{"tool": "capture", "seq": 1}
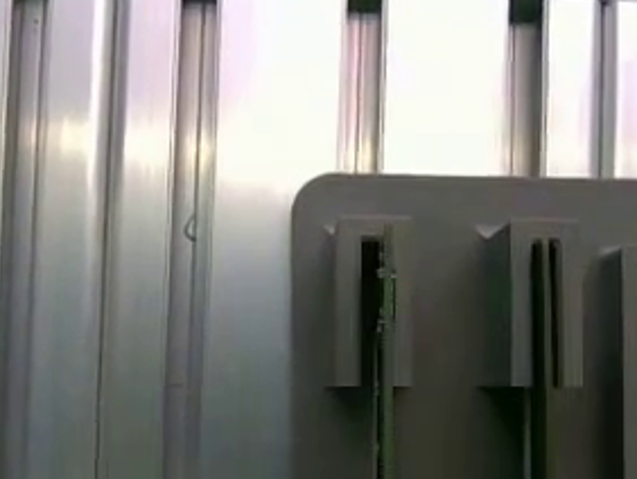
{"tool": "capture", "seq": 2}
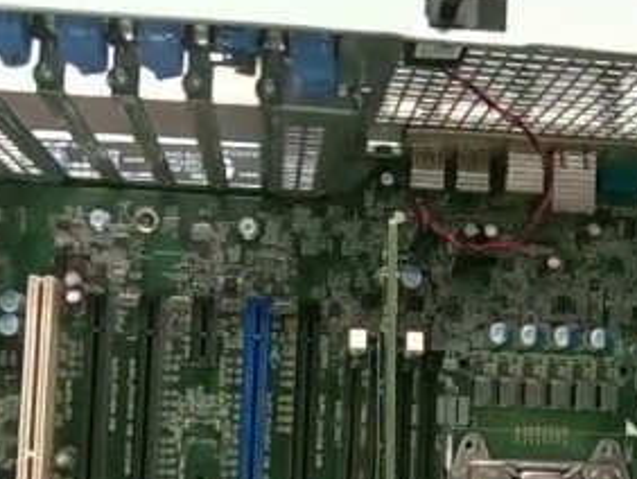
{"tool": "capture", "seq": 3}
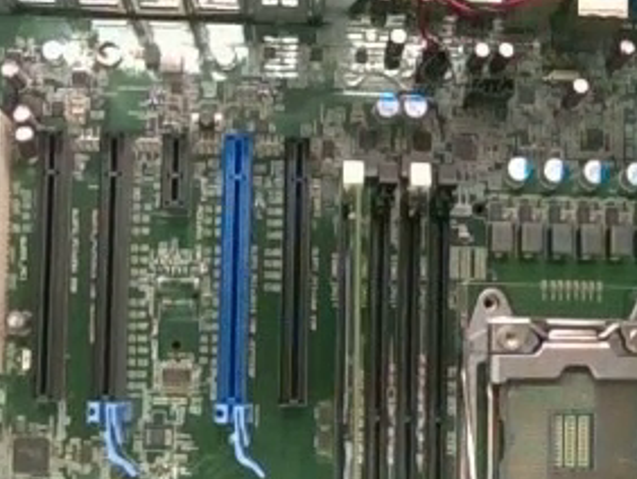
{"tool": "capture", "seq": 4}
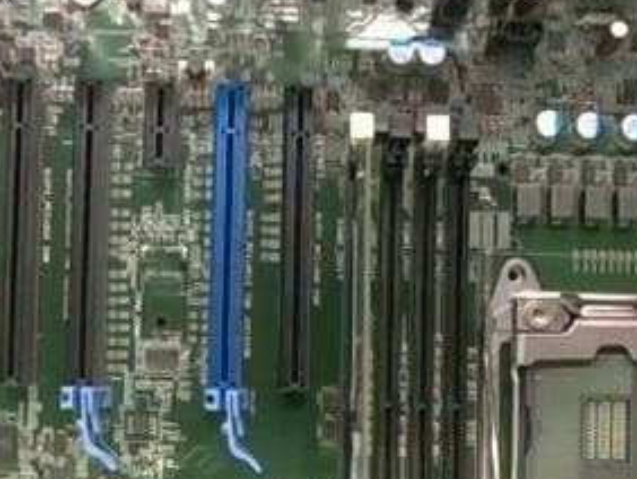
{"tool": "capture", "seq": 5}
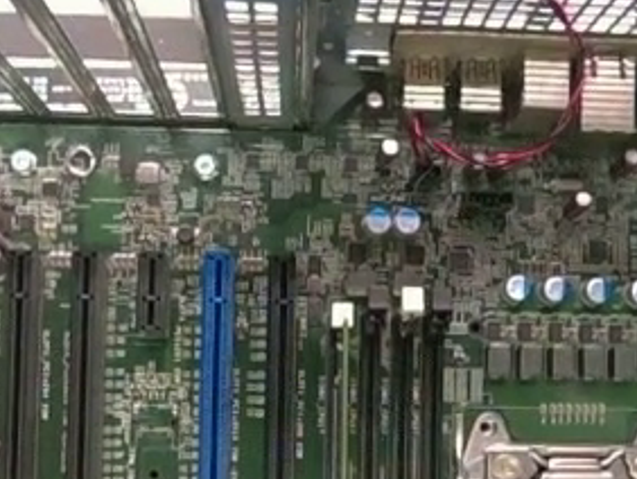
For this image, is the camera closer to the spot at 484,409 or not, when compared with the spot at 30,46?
No.
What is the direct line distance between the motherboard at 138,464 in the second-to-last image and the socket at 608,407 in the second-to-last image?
14.3 cm.
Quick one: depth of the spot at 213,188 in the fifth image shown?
29.6 cm.
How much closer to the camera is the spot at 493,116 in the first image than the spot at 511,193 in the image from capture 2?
11.8 cm.
